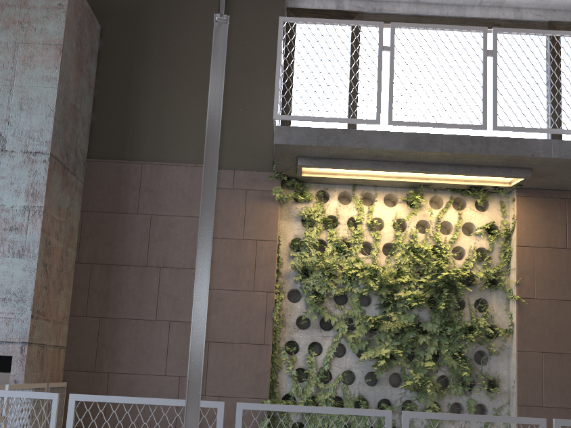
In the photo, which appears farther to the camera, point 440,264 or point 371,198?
point 371,198

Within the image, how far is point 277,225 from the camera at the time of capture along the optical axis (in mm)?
5791

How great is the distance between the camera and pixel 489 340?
545cm

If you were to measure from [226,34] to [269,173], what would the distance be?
3.25 metres

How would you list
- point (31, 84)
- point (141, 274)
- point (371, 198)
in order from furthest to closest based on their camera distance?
point (371, 198) > point (141, 274) > point (31, 84)

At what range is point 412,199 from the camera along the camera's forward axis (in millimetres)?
5818

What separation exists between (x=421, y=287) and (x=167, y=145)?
2832 millimetres

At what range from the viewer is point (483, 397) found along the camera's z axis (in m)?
5.47

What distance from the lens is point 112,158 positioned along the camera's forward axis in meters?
5.87

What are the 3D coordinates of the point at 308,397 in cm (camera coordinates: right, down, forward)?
(22, 174, 545)

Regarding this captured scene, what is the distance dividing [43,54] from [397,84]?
11.1ft

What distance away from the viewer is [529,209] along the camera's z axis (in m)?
5.76

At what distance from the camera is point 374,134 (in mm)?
5106

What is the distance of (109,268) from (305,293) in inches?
73.6

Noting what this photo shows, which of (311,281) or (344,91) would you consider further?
(344,91)

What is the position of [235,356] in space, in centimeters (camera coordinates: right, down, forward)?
(-47, 134, 546)

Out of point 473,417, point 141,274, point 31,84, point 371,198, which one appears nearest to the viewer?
point 473,417

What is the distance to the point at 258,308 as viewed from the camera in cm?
558

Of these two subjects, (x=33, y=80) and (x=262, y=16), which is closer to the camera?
(x=33, y=80)

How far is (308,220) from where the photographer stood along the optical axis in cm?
597

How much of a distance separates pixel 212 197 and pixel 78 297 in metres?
3.49

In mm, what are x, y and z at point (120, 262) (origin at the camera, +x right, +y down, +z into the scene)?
(-1555, 454, 5586)

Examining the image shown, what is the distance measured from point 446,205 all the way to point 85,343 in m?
3.73
